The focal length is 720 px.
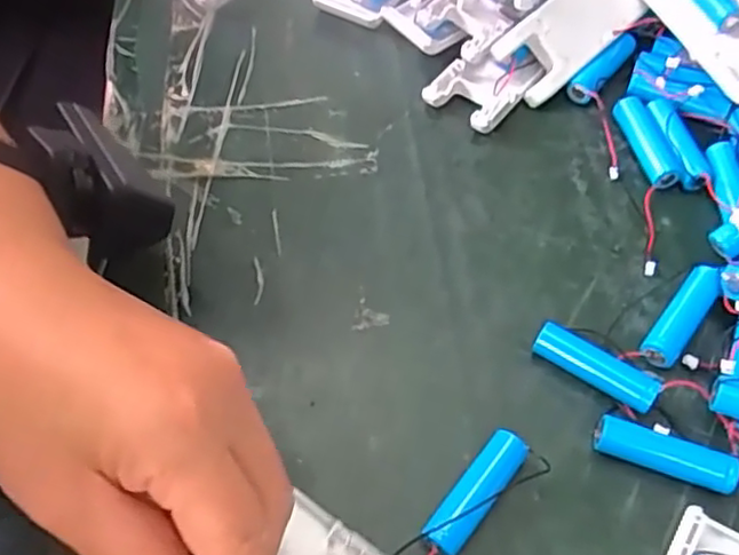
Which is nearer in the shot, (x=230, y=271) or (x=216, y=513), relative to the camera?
(x=216, y=513)

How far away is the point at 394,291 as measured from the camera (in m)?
0.318

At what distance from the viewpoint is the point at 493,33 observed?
1.232 ft

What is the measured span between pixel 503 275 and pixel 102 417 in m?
0.192

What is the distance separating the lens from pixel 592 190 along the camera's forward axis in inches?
13.89

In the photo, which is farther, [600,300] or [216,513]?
[600,300]

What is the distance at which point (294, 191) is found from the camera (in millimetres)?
348

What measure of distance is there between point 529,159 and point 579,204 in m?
0.036

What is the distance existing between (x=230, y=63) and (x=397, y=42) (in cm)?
9.3

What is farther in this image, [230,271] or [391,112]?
[391,112]

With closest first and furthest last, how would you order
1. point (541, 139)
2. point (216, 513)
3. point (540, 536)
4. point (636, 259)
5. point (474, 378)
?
point (216, 513) < point (540, 536) < point (474, 378) < point (636, 259) < point (541, 139)

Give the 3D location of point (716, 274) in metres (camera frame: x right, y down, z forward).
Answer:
(0.147, -0.001, 0.306)

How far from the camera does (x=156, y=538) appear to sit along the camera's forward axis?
0.684 feet

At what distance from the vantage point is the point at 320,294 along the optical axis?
316 mm

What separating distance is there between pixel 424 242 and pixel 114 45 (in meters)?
0.208

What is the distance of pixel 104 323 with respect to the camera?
0.682 ft

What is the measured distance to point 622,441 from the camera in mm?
275

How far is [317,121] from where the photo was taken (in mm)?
369

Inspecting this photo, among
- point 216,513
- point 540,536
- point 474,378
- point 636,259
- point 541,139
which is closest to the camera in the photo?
point 216,513

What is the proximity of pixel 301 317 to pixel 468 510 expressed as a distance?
0.351 feet

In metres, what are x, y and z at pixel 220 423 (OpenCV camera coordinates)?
(-0.041, 0.040, 0.199)

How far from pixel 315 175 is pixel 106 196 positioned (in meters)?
0.111

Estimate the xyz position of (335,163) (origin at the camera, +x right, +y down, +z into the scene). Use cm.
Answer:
(-1.7, -5.7, 35.5)
